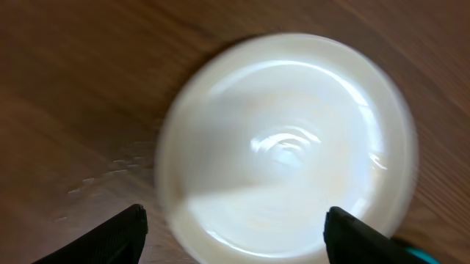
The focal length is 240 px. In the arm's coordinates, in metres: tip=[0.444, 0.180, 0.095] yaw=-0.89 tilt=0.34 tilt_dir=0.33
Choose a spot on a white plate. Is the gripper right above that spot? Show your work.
White plate: pixel (288, 140)
Going straight down, the gripper lands at: (220, 158)
Gap right in the picture ≈ 0.055 m
Gap up in the picture ≈ 0.014 m
Picture right, in the arm's axes = (cos(yaw), sin(yaw)) = (cos(-0.89), sin(-0.89)) = (0.629, -0.777)
Picture up, in the arm's axes = (-sin(yaw), cos(yaw)) = (0.777, 0.629)
Move = gap right × picture right + gap up × picture up = 0.055 × (0.629, -0.777) + 0.014 × (0.777, 0.629) = (0.045, -0.034) m
New position = tip + move = (0.444, 0.180) + (0.045, -0.034) = (0.489, 0.146) m
Length of the move = √(0.045² + (-0.034)²) = 0.056 m
Lined up (within 0.02 m)? 0.056 ≥ 0.02, so no
